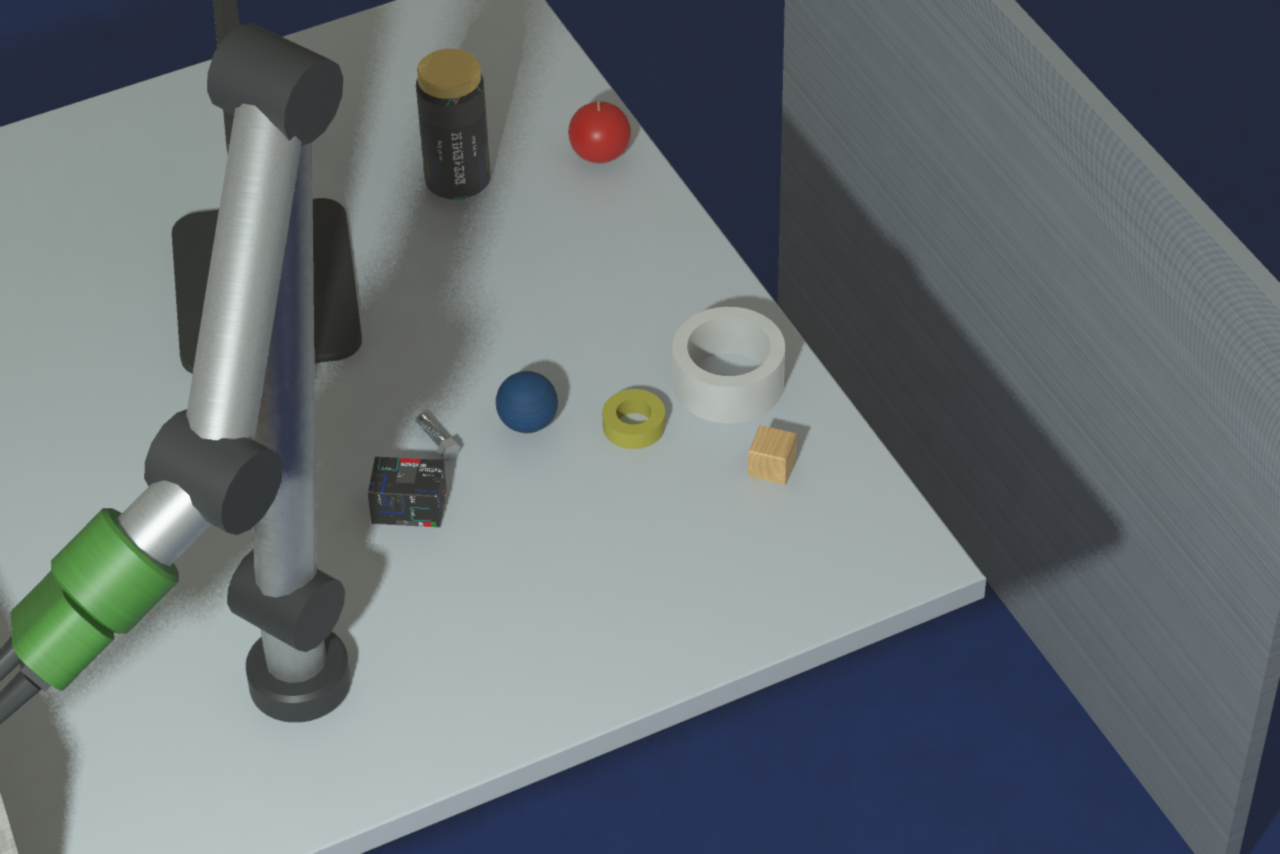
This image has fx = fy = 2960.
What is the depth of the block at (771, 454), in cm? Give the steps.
Physical span ≈ 4.6 cm
Edge pixels: (766, 480), (777, 429)
Span in pixels = √((777 - 766)² + (480 - 429)²) = 52 px
Distance = focal length × physical span / span in pixels = 2960 × 4.6 / 52 = 261.8 cm
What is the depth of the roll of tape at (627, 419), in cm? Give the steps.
Physical span ≈ 5.6 cm
Edge pixels: (602, 419), (664, 419)
Span in pixels = 664 - 602 = 62 px
Distance = focal length × physical span / span in pixels = 2960 × 5.6 / 62 = 267.4 cm
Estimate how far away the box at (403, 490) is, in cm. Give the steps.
Physical span ≈ 6.8 cm
Edge pixels: (368, 489), (445, 493)
Span in pixels = √((445 - 368)² + (493 - 489)²) = 77 px
Distance = focal length × physical span / span in pixels = 2960 × 6.8 / 77 = 261.4 cm
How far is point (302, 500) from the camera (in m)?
2.32
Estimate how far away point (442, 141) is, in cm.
284.5
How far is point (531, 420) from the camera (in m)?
2.66
